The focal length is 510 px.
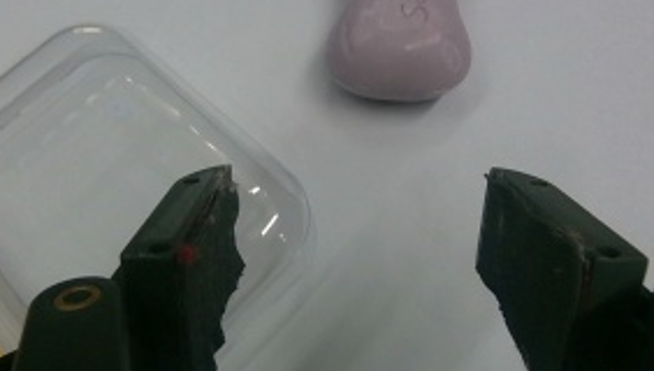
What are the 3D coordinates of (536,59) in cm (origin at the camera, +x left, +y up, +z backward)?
(-8.1, 4.9, -19.7)

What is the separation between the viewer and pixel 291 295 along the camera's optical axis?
0.17 meters

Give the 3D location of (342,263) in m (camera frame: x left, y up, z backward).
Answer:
(-0.005, -0.026, -0.171)

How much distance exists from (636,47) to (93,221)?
215mm

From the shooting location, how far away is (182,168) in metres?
0.19

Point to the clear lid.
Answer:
[112, 156]

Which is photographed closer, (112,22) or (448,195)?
(448,195)

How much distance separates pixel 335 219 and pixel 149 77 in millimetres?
98

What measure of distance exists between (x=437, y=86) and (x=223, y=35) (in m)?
0.09

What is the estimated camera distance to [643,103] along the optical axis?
0.613ft

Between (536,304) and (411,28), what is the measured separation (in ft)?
0.37

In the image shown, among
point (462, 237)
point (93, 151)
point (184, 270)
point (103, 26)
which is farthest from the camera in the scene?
point (103, 26)

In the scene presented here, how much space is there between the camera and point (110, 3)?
222 mm

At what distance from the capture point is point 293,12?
0.698ft

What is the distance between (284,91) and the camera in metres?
0.20

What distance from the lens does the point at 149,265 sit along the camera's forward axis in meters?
0.07

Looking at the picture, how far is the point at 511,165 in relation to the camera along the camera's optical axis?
7.13 inches

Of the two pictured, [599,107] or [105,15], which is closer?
[599,107]
